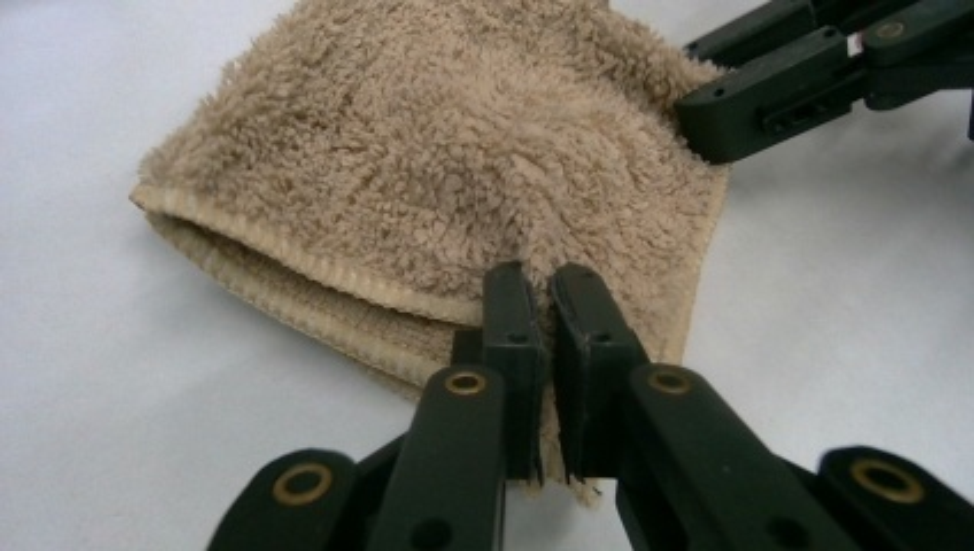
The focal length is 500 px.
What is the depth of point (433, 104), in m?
0.111
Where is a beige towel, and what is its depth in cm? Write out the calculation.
Position in the image: (430, 138)
Edge pixels: (134, 192), (722, 192)
Apparent size = 722 - 134 = 588 px
Real size ~ 13.1 cm
Depth = focal length * real size / apparent size = 500 * 13.1 / 588 = 11.1 cm
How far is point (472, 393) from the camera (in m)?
0.066
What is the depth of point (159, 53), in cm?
13.7
